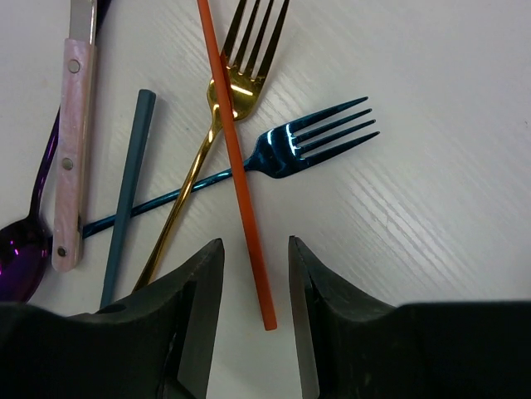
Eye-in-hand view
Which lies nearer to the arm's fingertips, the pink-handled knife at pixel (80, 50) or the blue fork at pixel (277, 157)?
The blue fork

